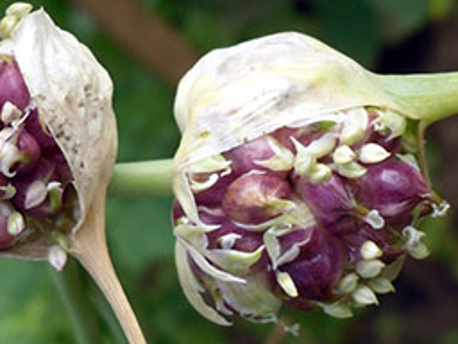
How far away from the viewer does the papery white spathe at [67, 111] sit? Reply in plain English. Answer: About 8.1 inches.
Could you estimate how far the surface at [353, 115] is from the camera? Reply in plain English. Answer: 8.1 inches, roughly.
Calculate the distance from the surface at [301, 92] to the papery white spathe at [67, 111]. Reply in plain English. Answer: About 1.2 inches, straight-line.
